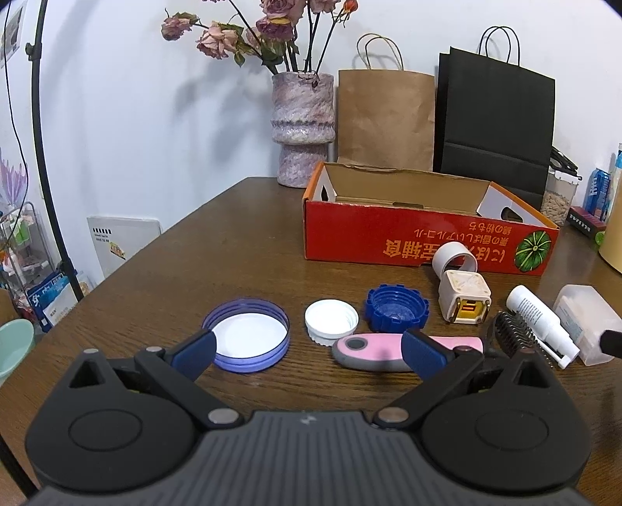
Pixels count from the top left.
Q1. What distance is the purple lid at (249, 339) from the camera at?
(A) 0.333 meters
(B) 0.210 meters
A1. B

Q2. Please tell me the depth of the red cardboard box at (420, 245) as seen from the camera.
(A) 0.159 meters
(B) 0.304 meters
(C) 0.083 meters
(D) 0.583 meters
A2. B

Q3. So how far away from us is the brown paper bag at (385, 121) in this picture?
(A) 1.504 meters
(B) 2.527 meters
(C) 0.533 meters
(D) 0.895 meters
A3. C

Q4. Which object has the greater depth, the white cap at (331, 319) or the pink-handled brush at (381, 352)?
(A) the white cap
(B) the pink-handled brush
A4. A

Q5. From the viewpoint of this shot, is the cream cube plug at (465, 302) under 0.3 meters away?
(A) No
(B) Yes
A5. B

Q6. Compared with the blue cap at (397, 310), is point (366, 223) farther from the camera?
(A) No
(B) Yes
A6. B

